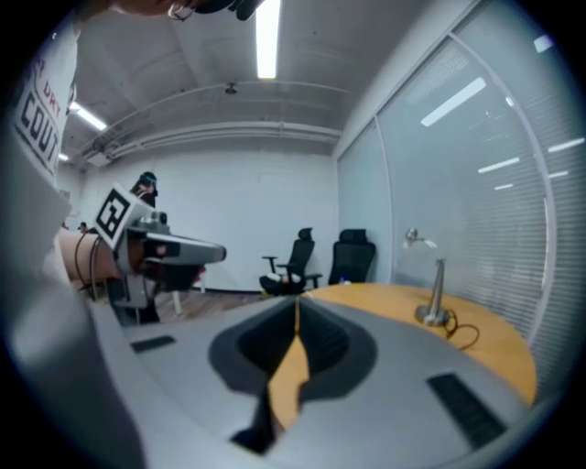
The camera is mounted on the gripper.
**Question:** Guess how far pixel (363, 124) is from the lens. [meters] A rough figure will do.
**Answer:** 1.3 m

**Question:** Less than 1.2 m from the camera: is that where pixel (248, 185) is? (yes/no)
**Answer:** no

**Question:** Guess how far pixel (309, 223) is from the lens. [meters] A rough figure will do.
**Answer:** 2.3 m

